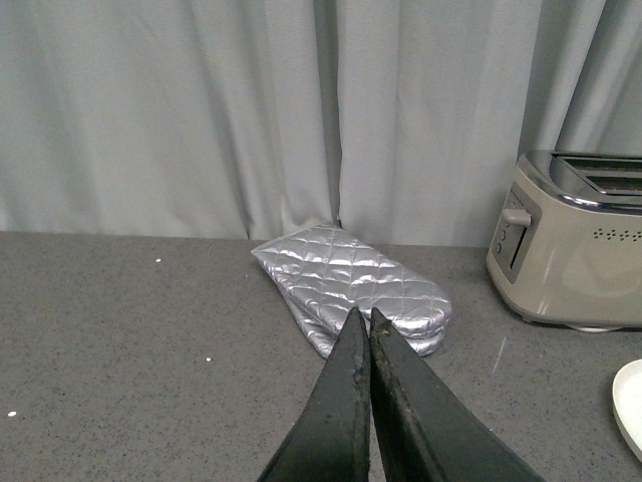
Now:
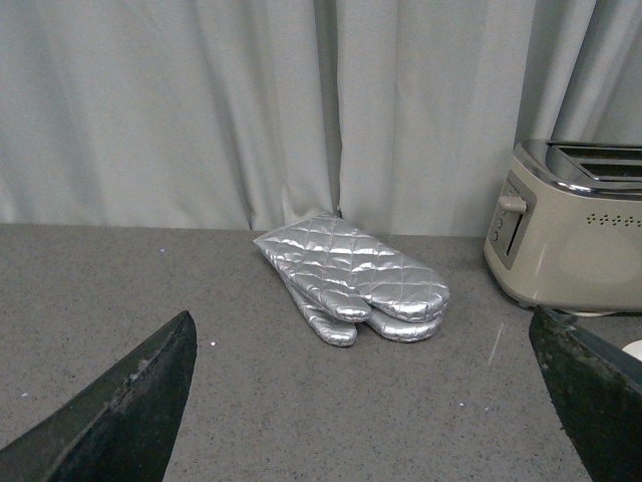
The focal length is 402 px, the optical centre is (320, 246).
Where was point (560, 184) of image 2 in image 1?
[565, 197]
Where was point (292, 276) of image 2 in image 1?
[290, 289]
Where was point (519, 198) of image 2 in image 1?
[523, 211]
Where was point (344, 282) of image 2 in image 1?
[343, 296]
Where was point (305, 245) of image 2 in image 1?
[304, 256]
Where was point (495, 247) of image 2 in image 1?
[498, 260]
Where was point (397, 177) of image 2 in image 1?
[398, 186]
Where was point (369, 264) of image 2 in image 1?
[369, 277]
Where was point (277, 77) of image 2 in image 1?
[276, 85]
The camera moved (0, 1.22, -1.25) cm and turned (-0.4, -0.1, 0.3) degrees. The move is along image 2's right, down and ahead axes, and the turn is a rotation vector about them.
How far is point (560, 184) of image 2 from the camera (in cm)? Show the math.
In image 1: (565, 197)
Lens distortion: small
With the camera's turn undone = (565, 197) rotated by (0.4, 0.1, -0.3) degrees = (566, 193)
Shift in y = 193 − 184 = 9 px, too small to triangulate
Estimated depth ≈ 44.1 cm
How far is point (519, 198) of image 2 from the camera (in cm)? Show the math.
In image 1: (523, 211)
Lens distortion: small
With the camera's turn undone = (523, 211) rotated by (0.4, 0.1, -0.3) degrees = (524, 207)
Shift in y = 207 − 198 = 9 px, too small to triangulate
Estimated depth ≈ 49.5 cm
